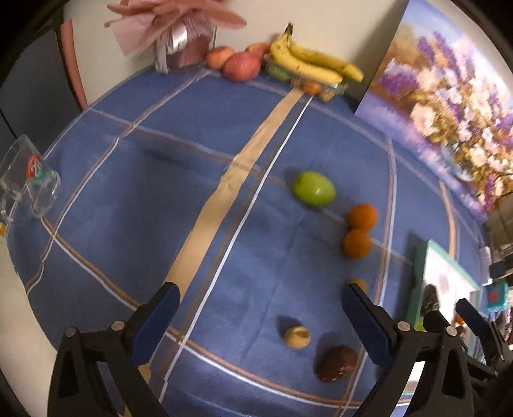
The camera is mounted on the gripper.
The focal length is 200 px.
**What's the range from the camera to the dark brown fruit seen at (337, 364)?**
around 14.4cm

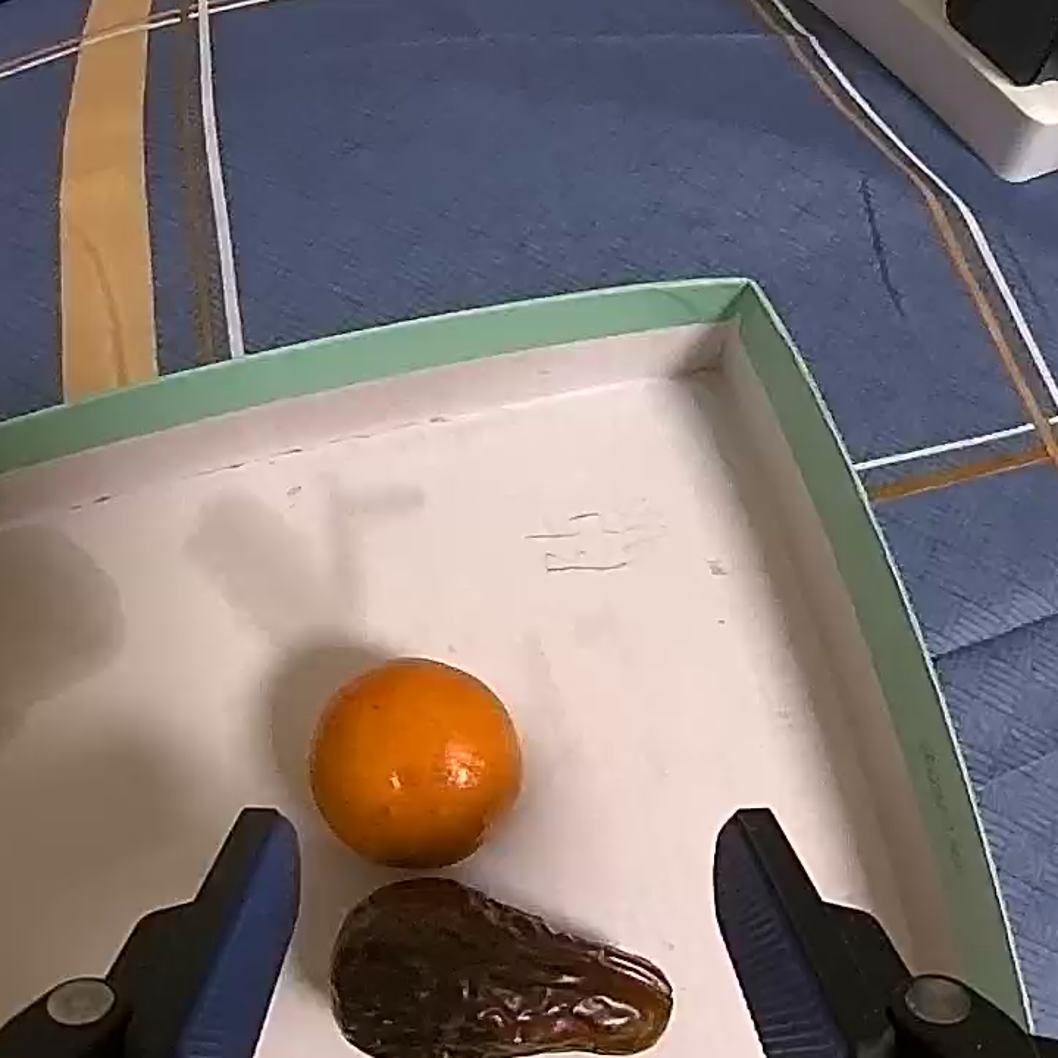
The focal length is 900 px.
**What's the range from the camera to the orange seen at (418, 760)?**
around 13.9cm

